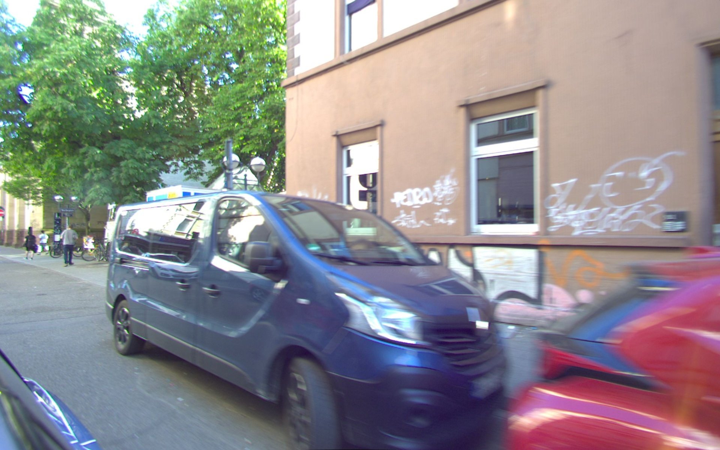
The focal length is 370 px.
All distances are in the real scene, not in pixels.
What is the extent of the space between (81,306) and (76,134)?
11903 mm

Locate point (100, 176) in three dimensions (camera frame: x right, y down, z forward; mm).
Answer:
(-10049, -1831, 14802)

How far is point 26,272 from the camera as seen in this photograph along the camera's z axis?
15.0 meters

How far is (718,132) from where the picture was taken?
4364 mm

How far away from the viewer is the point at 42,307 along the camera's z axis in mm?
7668

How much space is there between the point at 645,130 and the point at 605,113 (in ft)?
1.68

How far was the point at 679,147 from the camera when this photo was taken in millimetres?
4455

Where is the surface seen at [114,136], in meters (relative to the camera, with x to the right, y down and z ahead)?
(-11.05, -3.90, 17.25)

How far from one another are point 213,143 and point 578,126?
2055cm

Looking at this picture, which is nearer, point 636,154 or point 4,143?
point 636,154

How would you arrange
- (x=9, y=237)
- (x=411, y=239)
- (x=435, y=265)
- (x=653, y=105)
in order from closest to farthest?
(x=435, y=265) → (x=411, y=239) → (x=653, y=105) → (x=9, y=237)

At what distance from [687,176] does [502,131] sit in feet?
11.8

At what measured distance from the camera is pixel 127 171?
597 inches

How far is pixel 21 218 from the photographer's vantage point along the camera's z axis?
115 feet

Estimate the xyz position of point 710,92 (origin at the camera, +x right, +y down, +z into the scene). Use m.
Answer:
(4.08, -1.47, 4.30)

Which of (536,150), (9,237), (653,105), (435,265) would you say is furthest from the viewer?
(9,237)

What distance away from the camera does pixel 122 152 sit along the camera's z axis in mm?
15630

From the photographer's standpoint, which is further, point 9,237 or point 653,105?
point 9,237

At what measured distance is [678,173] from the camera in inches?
175

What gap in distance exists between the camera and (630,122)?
4.76 metres

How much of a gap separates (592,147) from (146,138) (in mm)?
17609

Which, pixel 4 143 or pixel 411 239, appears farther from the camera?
pixel 4 143

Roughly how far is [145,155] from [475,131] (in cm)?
1443
